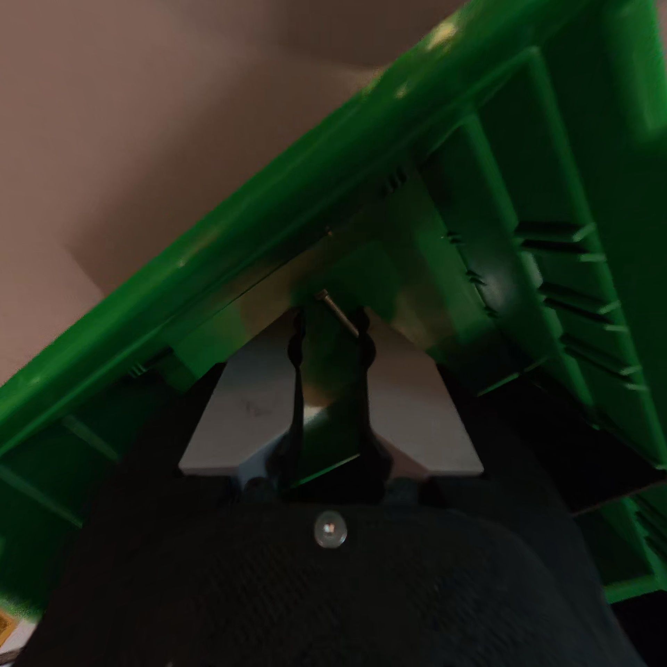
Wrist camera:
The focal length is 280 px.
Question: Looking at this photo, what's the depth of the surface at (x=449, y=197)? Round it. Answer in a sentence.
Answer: The surface at (x=449, y=197) appears at a camera distance of 5in.

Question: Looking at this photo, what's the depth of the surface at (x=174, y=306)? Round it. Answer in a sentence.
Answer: The surface at (x=174, y=306) appears at a camera distance of 3in.

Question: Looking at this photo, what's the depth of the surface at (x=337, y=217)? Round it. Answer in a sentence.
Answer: The surface at (x=337, y=217) appears at a camera distance of 5in.

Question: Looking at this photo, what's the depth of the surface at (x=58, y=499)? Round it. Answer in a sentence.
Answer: The surface at (x=58, y=499) appears at a camera distance of 4in.

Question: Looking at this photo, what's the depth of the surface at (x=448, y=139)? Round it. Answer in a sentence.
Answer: The surface at (x=448, y=139) appears at a camera distance of 4in.

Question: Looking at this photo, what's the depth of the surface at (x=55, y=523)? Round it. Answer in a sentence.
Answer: The surface at (x=55, y=523) appears at a camera distance of 4in.

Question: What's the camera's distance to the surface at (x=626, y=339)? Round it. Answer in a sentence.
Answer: The camera is separated from the surface at (x=626, y=339) by 3in.

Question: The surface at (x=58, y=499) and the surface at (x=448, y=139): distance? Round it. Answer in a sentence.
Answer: The real-world distance between the surface at (x=58, y=499) and the surface at (x=448, y=139) is approximately 8in.

